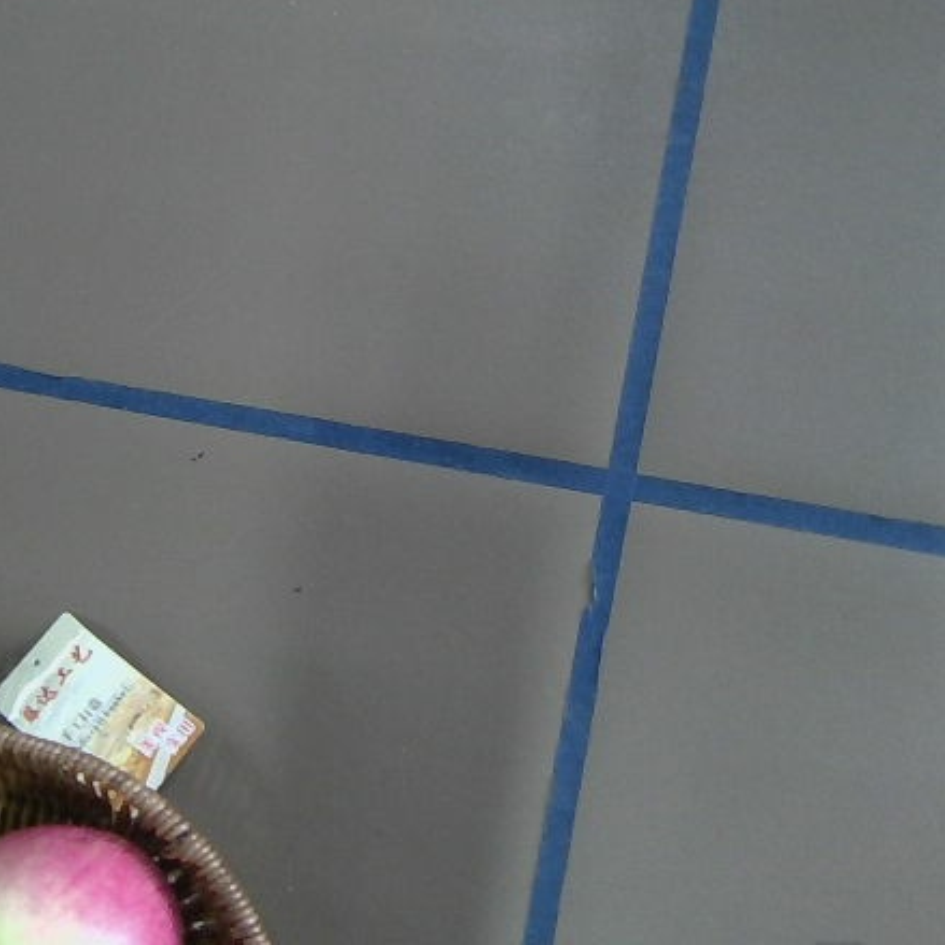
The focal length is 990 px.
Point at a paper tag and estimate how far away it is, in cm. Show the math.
Location: (74, 696)
Edge pixels: (26, 656), (166, 771)
Apparent span = sqrt((166 - 26)^2 + (771 - 656)^2) = 181 px
Actual span: about 7.0 cm
Distance from the camera = focal length * actual span / apparent span = 990 * 7.0 / 181 = 38.3 cm
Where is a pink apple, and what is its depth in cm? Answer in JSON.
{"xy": [46, 885], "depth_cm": 30.3}
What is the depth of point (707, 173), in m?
0.368
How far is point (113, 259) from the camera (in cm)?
40.3
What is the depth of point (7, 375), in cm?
40.4
